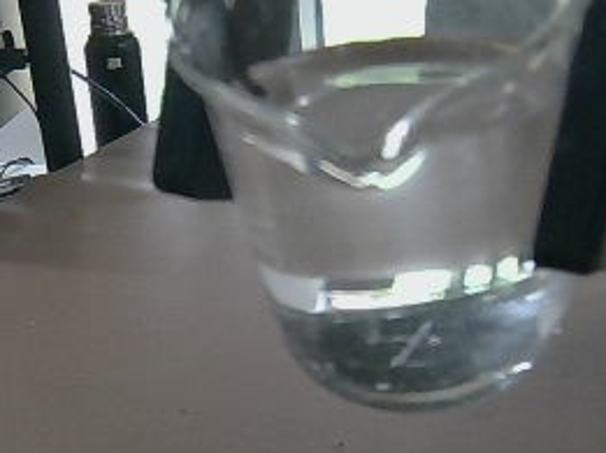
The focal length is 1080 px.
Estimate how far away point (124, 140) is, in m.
1.197
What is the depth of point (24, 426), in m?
0.601
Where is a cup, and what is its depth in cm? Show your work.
Position in the image: (377, 24)
Edge pixels: (207, 110), (554, 143)
Apparent span = sqrt((554 - 207)**2 + (143 - 110)**2) = 349 px
Physical span ~ 4.3 cm
Distance from the camera = focal length * physical span / apparent span = 1080 * 4.3 / 349 = 13.3 cm
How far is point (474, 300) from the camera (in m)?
0.133
